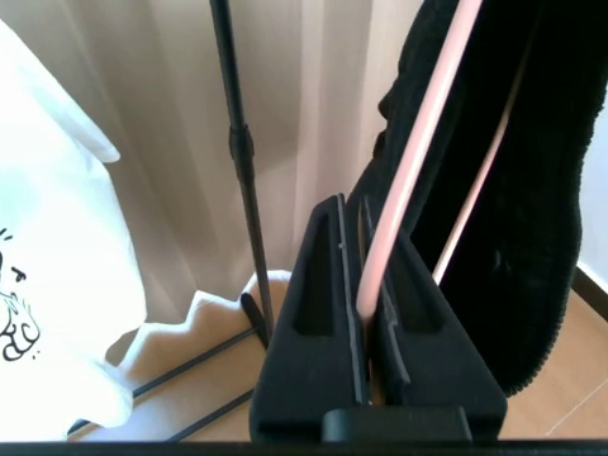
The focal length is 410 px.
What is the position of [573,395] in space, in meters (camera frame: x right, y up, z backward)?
(0.804, -0.502, -1.191)

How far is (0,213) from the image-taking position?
1.760 ft

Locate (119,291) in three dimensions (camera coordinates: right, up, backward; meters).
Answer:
(-0.372, -0.129, -0.848)

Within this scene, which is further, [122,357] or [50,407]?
[122,357]

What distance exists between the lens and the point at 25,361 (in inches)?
21.94

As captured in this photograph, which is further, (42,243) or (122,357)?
(122,357)

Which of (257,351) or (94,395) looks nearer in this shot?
(94,395)

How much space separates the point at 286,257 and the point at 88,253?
727 mm

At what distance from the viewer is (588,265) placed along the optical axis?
137.1cm

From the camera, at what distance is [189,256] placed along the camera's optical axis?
1171 mm

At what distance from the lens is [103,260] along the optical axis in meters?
0.749

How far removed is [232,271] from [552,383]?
104.1 centimetres

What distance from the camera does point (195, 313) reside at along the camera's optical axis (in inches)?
54.82

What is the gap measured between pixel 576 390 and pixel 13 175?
147.2 cm

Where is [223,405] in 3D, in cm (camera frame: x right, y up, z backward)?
(-23.4, -51.9, -121.1)

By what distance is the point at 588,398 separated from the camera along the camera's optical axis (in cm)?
118.4

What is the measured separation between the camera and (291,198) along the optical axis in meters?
1.165

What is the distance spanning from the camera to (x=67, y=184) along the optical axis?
610 mm

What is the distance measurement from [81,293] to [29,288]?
11.8 cm

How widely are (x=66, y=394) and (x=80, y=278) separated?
0.616 ft

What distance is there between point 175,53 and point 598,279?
57.66 inches
